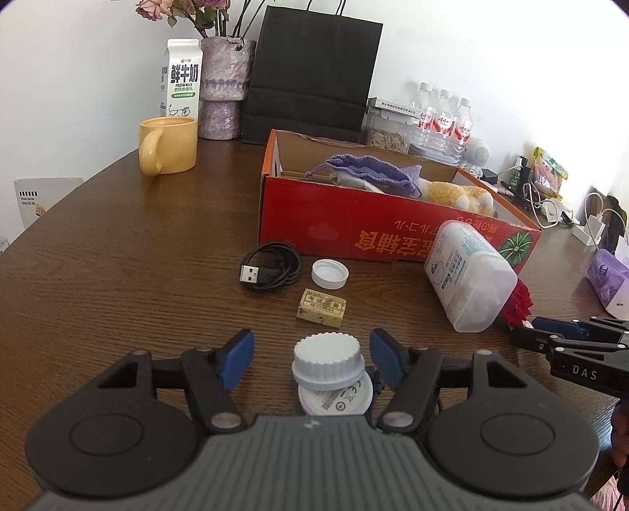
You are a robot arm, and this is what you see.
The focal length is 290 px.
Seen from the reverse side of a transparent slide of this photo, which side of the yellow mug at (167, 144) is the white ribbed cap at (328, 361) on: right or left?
Left
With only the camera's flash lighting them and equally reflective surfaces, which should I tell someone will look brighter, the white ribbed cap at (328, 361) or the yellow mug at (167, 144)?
The white ribbed cap
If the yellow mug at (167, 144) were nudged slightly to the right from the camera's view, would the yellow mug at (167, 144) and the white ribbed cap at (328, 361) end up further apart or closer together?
Closer together
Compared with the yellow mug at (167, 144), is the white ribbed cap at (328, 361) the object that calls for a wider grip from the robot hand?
No
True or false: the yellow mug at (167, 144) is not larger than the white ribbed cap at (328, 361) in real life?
False
